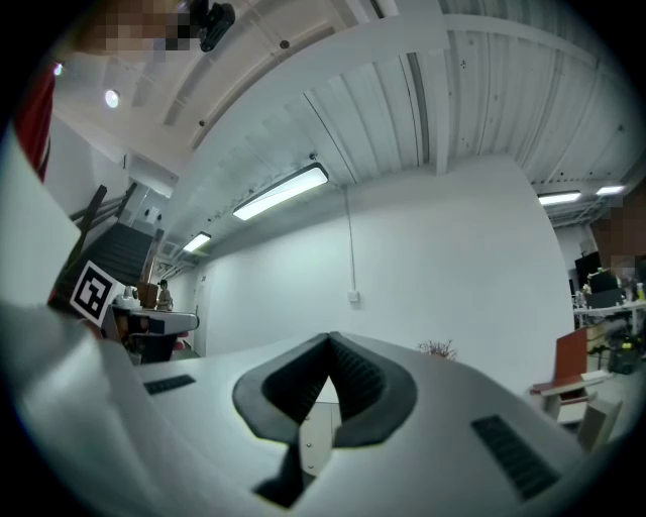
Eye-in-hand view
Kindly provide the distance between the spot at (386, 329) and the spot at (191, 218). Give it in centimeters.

About 331.4 cm.

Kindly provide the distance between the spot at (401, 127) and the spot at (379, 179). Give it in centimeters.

About 59.5 cm.

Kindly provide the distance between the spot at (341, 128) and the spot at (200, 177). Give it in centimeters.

About 148.4 cm.

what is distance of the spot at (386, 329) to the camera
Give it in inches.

42.7 in, roughly.

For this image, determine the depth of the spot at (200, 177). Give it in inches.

Its depth is about 47.3 in.

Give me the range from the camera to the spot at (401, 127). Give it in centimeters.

It's about 101.1 cm away.

